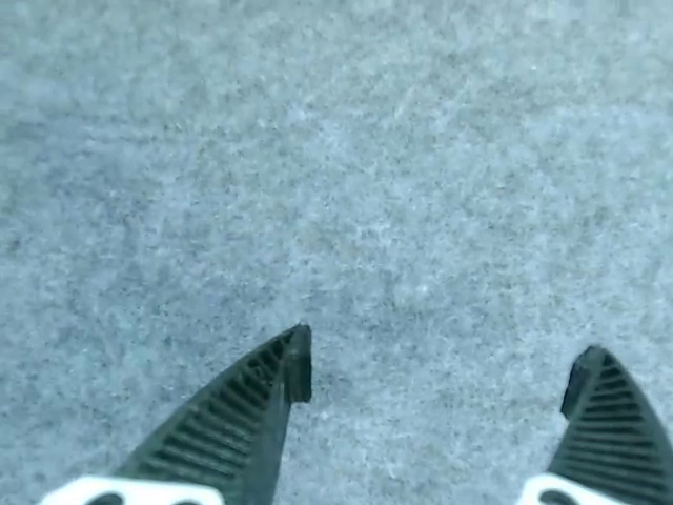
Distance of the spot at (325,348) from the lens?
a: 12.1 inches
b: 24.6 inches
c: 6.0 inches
c: 6.0 inches
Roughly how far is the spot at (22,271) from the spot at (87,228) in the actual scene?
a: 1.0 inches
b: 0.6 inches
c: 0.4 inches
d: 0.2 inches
a: 1.0 inches
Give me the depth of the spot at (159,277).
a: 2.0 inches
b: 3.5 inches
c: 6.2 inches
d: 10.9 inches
c: 6.2 inches
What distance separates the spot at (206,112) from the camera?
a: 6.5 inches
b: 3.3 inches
a: 6.5 inches
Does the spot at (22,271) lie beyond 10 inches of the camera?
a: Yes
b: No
b: No
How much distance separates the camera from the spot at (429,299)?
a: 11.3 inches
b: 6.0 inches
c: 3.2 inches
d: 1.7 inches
b: 6.0 inches
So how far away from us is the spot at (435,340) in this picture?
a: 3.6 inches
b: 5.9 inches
b: 5.9 inches
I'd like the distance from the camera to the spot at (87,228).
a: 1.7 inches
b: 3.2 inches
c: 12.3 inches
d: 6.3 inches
d: 6.3 inches
